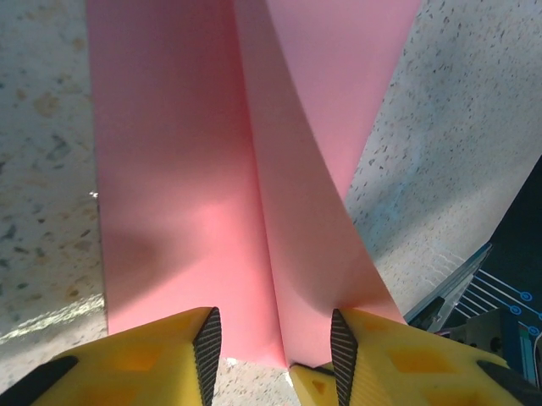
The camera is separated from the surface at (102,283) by 8.6cm.
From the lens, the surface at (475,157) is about 26.0cm away.
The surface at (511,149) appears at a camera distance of 32.9cm.
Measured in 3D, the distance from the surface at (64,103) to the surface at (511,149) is 39.0cm.
